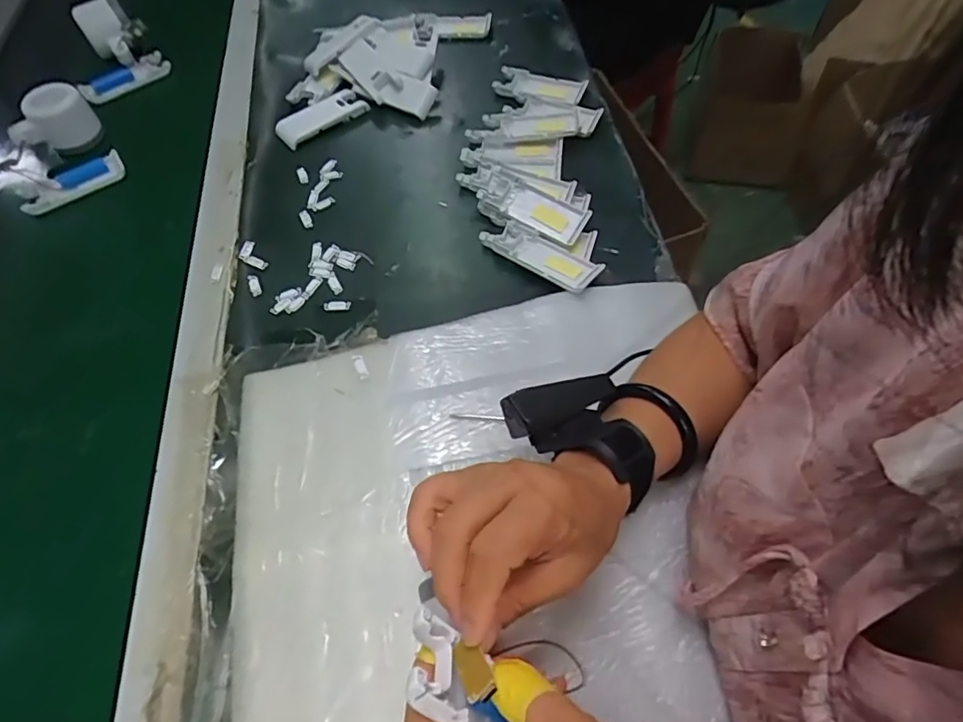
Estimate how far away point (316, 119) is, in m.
0.621
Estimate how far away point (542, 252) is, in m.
0.501
